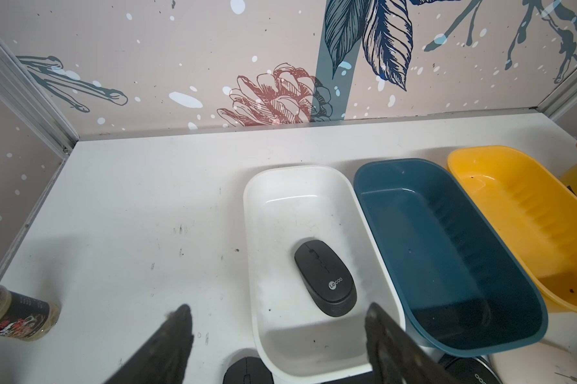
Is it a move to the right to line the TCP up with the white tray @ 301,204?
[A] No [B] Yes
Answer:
[B]
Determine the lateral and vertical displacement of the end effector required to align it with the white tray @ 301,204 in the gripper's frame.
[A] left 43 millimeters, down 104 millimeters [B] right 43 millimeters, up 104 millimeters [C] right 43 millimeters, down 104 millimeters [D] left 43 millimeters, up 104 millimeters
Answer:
[C]
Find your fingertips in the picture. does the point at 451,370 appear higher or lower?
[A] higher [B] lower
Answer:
[B]
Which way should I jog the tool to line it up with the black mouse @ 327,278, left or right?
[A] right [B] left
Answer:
[A]
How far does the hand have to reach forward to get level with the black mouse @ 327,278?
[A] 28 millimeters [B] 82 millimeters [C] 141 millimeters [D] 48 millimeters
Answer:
[C]
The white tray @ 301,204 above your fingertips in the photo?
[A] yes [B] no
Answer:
[A]
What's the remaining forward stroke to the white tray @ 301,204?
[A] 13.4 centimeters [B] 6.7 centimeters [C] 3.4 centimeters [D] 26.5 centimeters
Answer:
[D]
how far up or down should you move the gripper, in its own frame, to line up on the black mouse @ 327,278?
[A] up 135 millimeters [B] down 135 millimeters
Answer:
[B]
